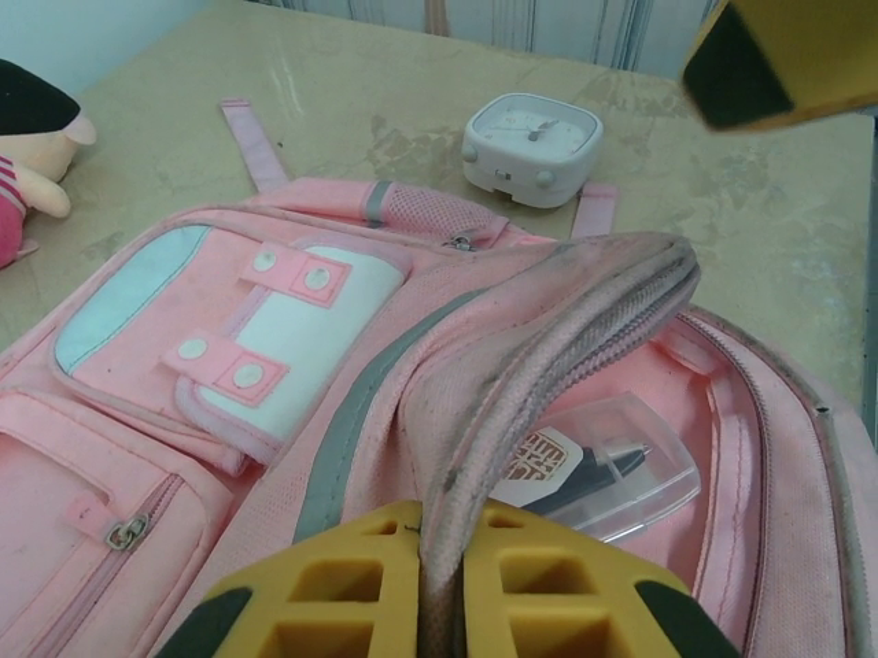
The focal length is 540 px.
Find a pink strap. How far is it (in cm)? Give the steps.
Pixel: (596, 211)
Opposite edges: (578, 208), (613, 215)
Size in pixels = sqrt((613 - 578)**2 + (215 - 208)**2) = 36 px
Physical size ~ 2.6 cm
Distance = focal length * physical size / size in pixels = 540 * 2.6 / 36 = 39.0 cm
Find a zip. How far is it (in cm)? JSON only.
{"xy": [124, 540], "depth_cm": 19.8}
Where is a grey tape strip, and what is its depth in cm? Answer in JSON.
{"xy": [373, 206], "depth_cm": 31.9}
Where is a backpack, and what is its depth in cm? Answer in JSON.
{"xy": [303, 357], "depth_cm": 24.2}
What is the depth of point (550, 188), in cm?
37.2
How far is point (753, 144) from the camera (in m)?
0.431
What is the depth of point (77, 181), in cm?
45.4
